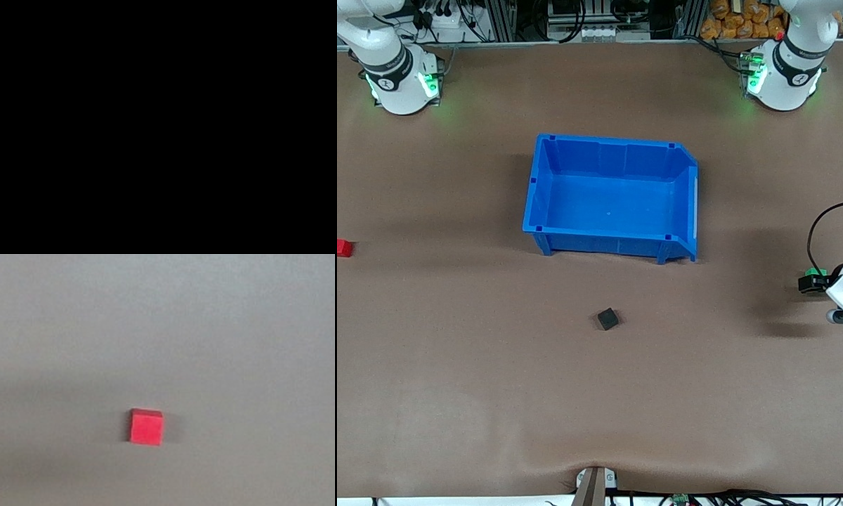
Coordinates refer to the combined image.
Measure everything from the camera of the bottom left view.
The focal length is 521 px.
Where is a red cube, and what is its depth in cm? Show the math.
Position in the image: (145, 427)
Endpoints: (126, 425), (164, 429)
Size in pixels = √((164 - 126)² + (429 - 425)²) = 38 px
Actual size ≈ 4.3 cm
Distance from the camera = focal length × actual size / size in pixels = 521 × 4.3 / 38 = 59.0 cm
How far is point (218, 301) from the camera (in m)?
0.607
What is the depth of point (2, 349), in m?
0.619
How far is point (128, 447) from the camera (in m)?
0.641
